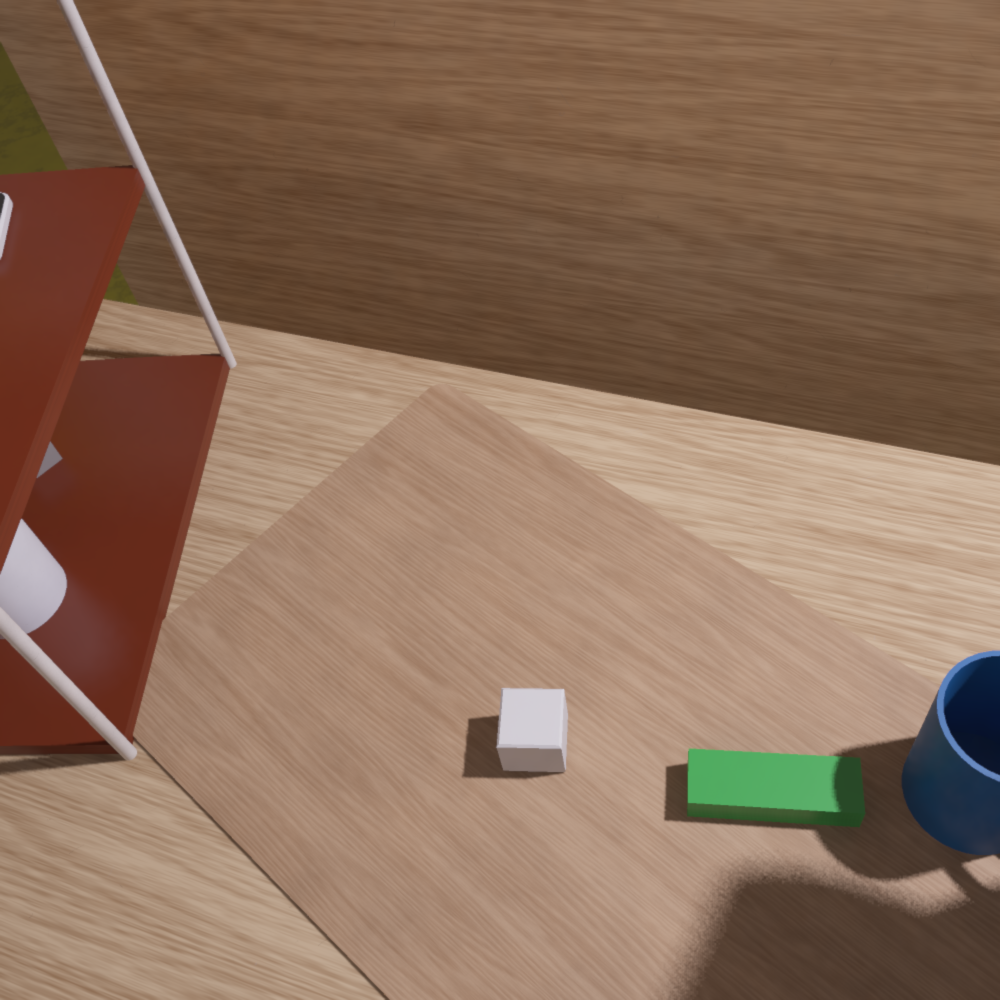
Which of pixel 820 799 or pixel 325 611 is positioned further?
pixel 325 611

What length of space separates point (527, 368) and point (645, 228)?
0.239 meters

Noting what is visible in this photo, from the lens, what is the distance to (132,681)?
0.709 meters

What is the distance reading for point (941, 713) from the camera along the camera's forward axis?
0.541 metres

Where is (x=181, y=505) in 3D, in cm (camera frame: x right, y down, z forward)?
(-23.4, 0.4, 79.3)

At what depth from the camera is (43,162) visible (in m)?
2.706

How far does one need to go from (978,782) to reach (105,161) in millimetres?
958

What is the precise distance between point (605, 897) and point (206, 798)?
251 mm

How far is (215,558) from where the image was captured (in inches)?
30.63

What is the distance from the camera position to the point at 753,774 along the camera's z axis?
61.3cm

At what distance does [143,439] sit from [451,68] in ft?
1.235

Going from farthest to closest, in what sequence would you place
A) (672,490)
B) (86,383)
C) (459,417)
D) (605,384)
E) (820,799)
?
(605,384) > (86,383) > (459,417) > (672,490) > (820,799)

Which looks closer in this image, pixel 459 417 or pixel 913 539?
pixel 913 539

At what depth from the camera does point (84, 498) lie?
2.651ft

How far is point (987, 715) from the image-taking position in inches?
23.95

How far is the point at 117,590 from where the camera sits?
29.70 inches

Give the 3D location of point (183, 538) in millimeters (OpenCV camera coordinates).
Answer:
(-231, 28, 787)
